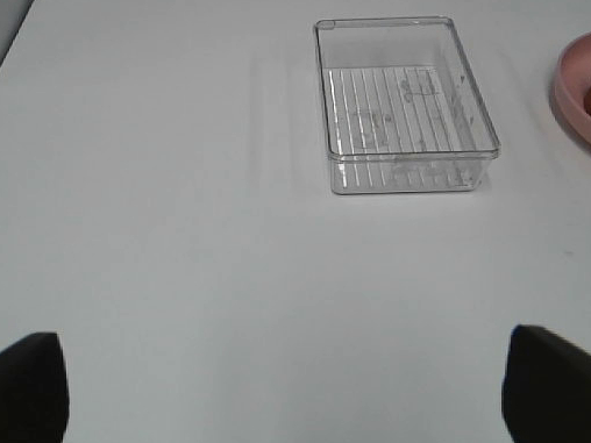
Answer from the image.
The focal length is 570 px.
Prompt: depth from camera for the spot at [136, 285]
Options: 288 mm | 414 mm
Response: 414 mm

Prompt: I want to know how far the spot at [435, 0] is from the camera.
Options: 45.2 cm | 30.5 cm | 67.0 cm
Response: 67.0 cm

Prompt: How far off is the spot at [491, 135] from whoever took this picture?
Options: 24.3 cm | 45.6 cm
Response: 45.6 cm

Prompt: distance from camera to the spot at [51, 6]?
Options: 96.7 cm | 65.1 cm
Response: 65.1 cm

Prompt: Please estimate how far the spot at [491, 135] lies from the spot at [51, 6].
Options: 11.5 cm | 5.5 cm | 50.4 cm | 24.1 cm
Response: 50.4 cm

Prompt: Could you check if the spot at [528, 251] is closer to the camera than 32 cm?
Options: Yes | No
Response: No

